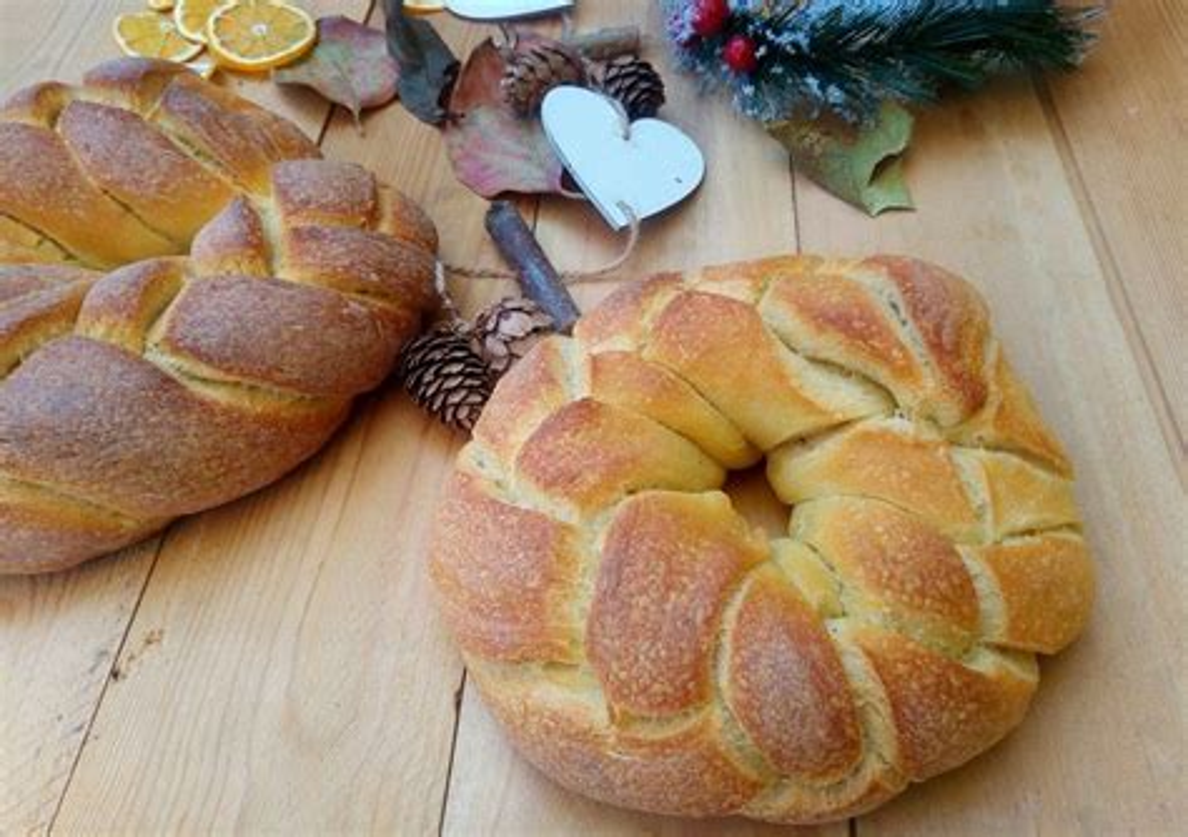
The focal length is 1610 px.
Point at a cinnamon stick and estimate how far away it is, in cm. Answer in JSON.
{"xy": [530, 264], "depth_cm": 70.2}
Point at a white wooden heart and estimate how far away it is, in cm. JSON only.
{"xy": [620, 156], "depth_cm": 72.9}
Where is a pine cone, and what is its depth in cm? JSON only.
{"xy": [447, 377], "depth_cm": 64.8}
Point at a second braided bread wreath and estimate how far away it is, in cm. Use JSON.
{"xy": [743, 610], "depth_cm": 53.6}
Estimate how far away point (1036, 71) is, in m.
0.768
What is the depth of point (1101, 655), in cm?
59.0
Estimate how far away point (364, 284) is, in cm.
64.6
